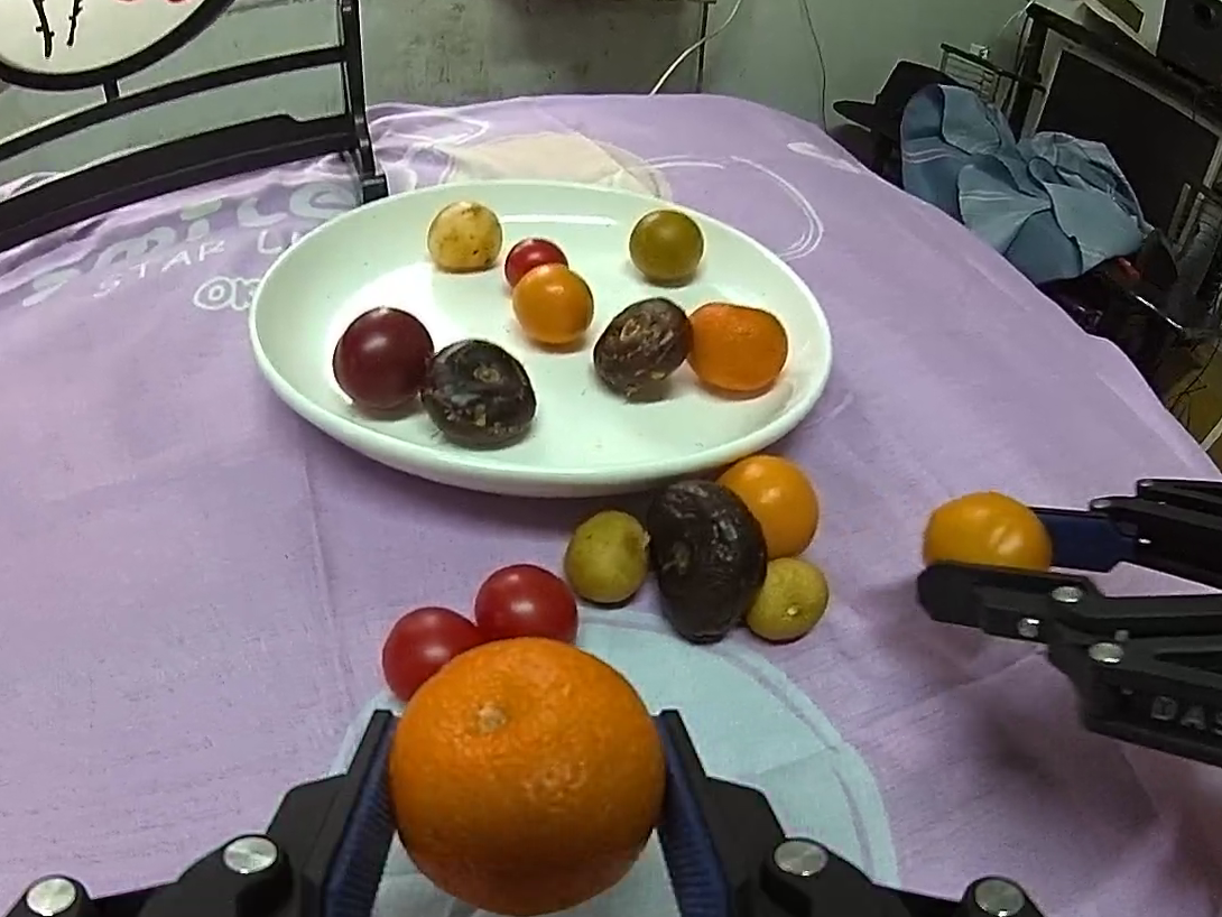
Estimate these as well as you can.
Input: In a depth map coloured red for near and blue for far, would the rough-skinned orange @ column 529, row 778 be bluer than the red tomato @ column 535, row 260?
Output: no
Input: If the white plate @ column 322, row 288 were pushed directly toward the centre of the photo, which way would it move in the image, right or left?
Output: right
